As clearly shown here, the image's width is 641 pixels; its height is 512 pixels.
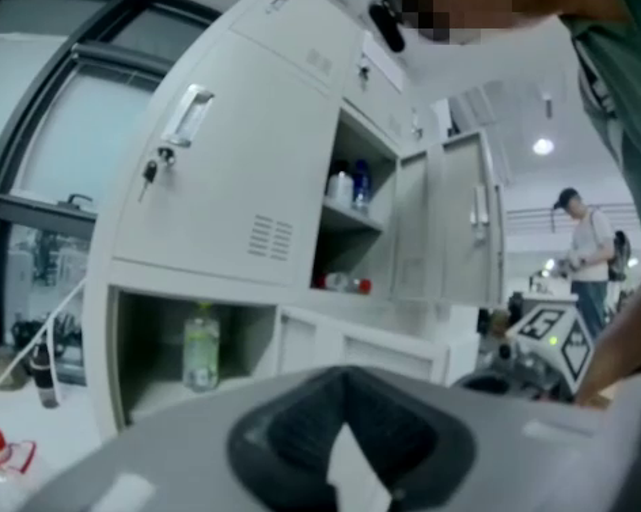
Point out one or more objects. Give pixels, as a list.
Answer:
- person (581,243)

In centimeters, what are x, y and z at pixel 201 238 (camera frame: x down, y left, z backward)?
(-2.4, 15.9, -25.7)

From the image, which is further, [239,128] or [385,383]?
[239,128]

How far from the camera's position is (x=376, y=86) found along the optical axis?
0.500 m

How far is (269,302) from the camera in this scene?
1.015ft

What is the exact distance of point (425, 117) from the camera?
0.702 meters

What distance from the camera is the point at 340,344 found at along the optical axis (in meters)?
0.221

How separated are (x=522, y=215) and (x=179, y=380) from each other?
7427 millimetres

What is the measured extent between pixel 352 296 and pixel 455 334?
65.8cm

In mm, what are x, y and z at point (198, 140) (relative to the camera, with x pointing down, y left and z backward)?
(-164, 175, -252)

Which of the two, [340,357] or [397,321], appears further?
[397,321]

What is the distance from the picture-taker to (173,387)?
1.046 feet

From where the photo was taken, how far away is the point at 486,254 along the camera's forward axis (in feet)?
1.056

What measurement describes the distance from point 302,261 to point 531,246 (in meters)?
6.998

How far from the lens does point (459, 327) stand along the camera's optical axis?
759mm

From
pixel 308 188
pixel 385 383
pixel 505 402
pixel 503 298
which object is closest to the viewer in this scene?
pixel 505 402

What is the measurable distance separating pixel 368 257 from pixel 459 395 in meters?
0.556

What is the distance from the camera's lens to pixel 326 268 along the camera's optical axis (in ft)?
2.458
